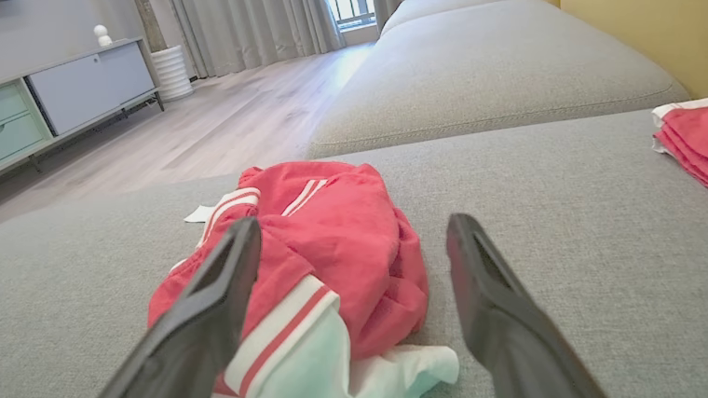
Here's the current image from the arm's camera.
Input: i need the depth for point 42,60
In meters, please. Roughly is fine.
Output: 2.66 meters
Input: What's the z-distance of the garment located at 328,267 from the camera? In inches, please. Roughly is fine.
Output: 8 inches
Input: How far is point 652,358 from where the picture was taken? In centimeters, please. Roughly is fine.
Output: 20 centimeters
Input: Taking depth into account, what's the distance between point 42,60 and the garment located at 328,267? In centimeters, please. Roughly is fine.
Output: 319 centimeters
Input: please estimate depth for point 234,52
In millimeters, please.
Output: 4026 millimeters
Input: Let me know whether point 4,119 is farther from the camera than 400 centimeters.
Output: no
